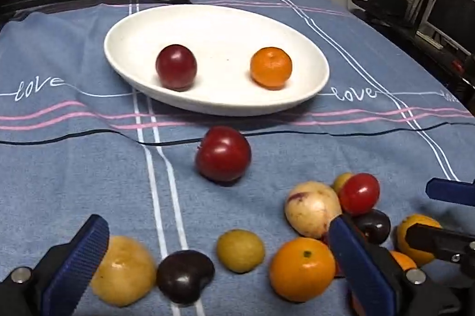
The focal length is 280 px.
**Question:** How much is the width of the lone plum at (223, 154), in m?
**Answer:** roughly 0.036 m

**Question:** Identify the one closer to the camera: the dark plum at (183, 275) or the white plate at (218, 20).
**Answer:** the dark plum

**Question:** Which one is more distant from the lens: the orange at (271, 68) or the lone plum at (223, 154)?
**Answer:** the orange

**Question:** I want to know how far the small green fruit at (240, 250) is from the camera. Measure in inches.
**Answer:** roughly 5.7 in

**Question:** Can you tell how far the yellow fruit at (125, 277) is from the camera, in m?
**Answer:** roughly 0.119 m

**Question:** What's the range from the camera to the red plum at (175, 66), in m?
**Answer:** roughly 0.249 m

